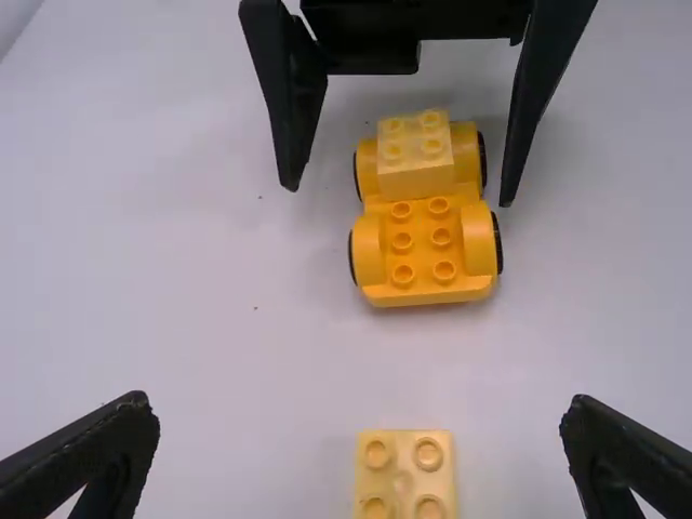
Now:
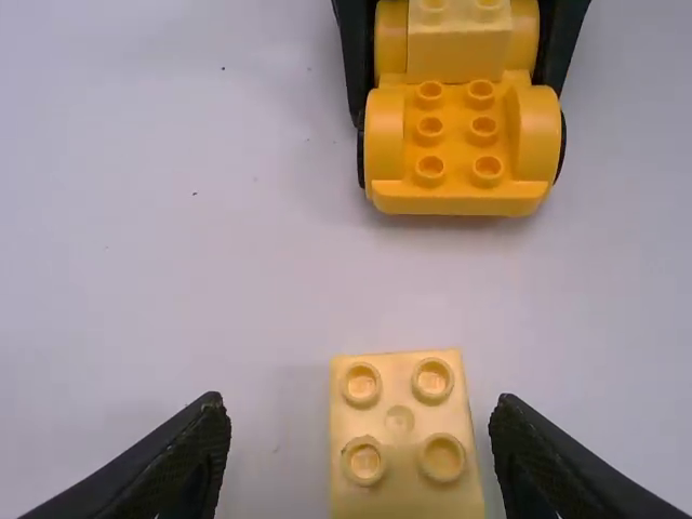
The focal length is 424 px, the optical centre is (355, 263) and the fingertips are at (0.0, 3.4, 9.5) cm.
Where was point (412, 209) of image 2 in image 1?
[396, 303]
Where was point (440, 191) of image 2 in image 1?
[413, 291]
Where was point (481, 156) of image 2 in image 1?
[439, 261]
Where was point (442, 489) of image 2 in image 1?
out of view
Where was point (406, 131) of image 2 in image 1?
[383, 246]
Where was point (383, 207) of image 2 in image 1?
[375, 303]
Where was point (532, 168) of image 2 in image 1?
[476, 266]
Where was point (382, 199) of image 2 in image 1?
[372, 299]
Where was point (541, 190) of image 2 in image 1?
[487, 282]
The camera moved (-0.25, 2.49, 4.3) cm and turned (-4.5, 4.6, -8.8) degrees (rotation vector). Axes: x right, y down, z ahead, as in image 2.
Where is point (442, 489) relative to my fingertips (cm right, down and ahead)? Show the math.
In image 1: out of view, so can't triangulate
Depth by eye ≈ 8.6 cm
Right of the camera = (x - centre x) * depth / focal length = (442 - 355) * 8.6 / 424 = 1.8 cm
Down from the camera = (y - centre y) * depth / focal length = (489 - 263) * 8.6 / 424 = 4.6 cm
Offset = (right, down, depth) - fingertips = (1.8, 4.6, 8.6) - (0.0, 3.4, 9.5) = (1.8, 1.2, -0.9) cm
Would closing now pinch that exact spot? yes
